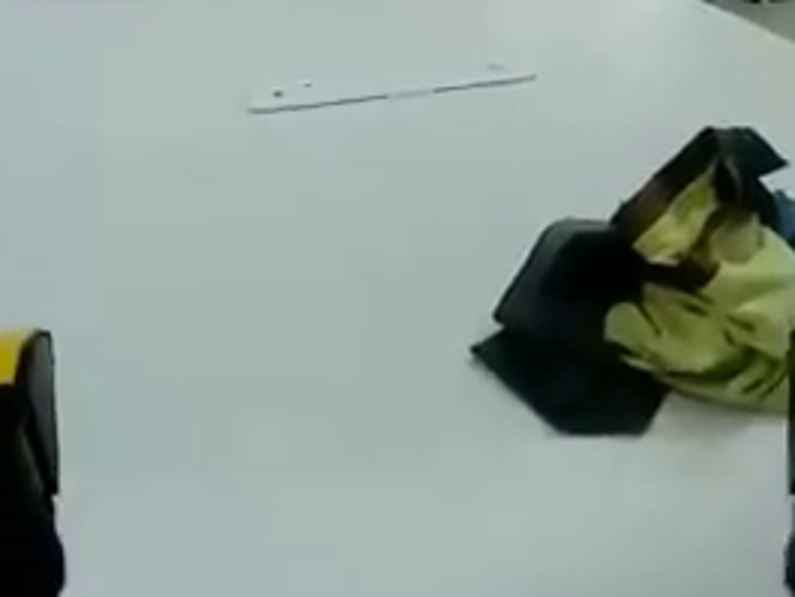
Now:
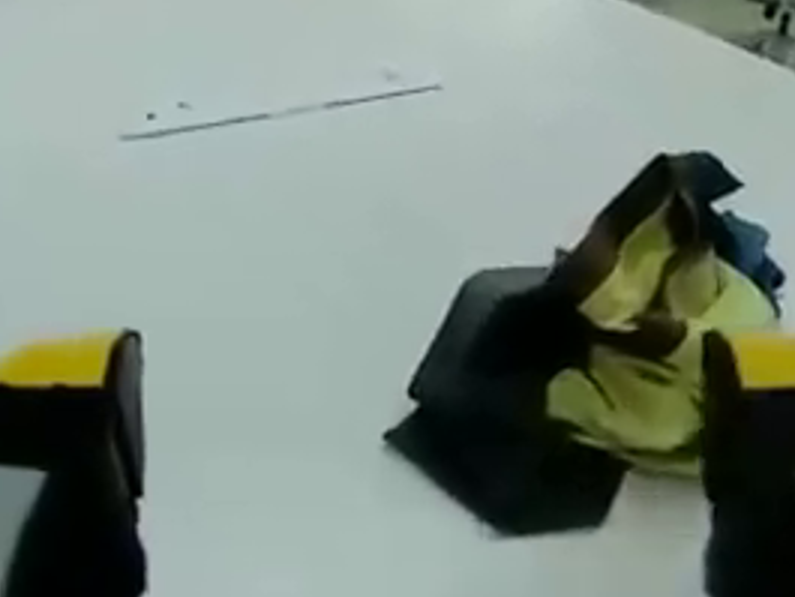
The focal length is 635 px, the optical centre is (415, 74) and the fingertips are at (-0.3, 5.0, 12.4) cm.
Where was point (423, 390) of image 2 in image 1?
[507, 315]
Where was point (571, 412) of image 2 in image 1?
[623, 337]
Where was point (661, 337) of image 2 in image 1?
[698, 273]
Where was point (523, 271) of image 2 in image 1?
[593, 222]
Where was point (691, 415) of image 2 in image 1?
[722, 345]
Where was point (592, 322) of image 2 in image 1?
[642, 257]
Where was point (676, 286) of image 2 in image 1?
[719, 239]
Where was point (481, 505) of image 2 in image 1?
[545, 408]
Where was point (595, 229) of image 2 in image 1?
[650, 185]
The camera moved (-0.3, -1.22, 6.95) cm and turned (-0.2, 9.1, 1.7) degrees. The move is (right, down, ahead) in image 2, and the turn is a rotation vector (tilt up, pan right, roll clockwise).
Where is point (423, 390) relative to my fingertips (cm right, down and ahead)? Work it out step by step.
In image 1: (507, 315)
Lens distortion: too large to triangulate
Depth by eye ≈ 24.8 cm
Right of the camera ≈ 0.3 cm
Down from the camera ≈ 13.5 cm
From the fingertips = (right, down, depth) - fingertips = (0.3, 13.5, 24.8) - (-0.3, 5.0, 12.4) = (0.6, 8.5, 12.4) cm
Between the fingers? no
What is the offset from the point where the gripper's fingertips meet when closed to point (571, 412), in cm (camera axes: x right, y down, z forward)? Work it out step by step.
In image 1: (623, 337)
Lens distortion: too large to triangulate
Depth by eye ≈ 23.6 cm
Right of the camera ≈ 6.6 cm
Down from the camera ≈ 14.3 cm
From the fingertips = (right, down, depth) - fingertips = (6.6, 14.3, 23.6) - (-0.3, 5.0, 12.4) = (6.9, 9.3, 11.2) cm
Between the fingers? no
